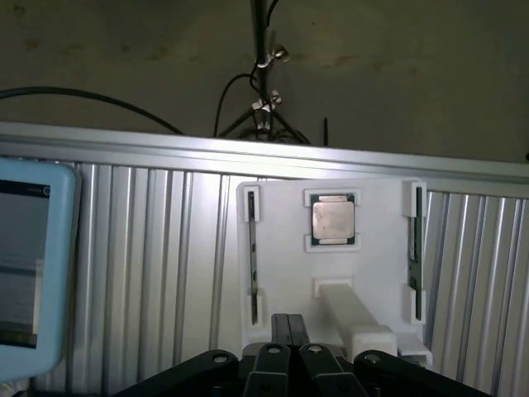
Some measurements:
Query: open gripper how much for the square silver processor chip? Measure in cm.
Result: Close to 4.3 centimeters.
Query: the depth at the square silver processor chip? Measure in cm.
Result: It's about 32.9 centimeters away.
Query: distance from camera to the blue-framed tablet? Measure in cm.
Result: Around 31.4 centimeters.
